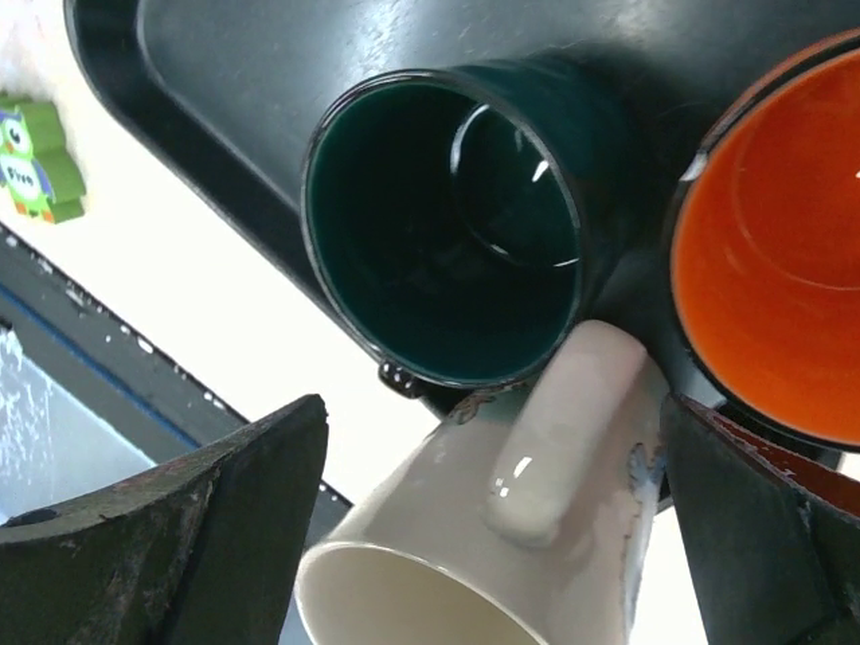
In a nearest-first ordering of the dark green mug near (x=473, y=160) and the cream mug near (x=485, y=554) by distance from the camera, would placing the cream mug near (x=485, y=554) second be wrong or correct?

wrong

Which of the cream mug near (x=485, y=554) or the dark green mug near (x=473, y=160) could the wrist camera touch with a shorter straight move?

the cream mug

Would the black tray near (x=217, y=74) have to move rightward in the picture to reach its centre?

yes

